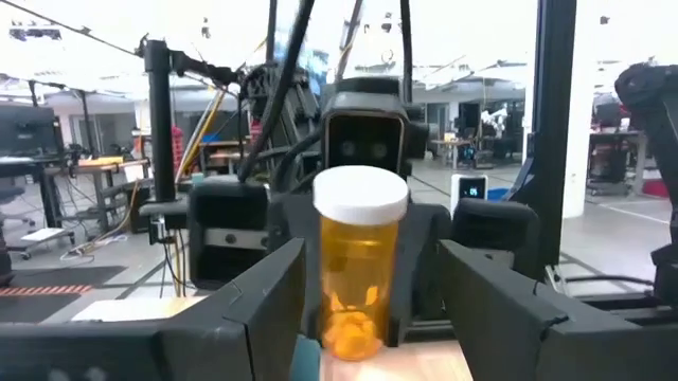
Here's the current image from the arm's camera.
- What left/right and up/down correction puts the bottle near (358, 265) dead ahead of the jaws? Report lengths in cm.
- Left by 0.5 cm and down by 0.3 cm.
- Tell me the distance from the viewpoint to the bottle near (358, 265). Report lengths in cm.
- 10.8 cm.
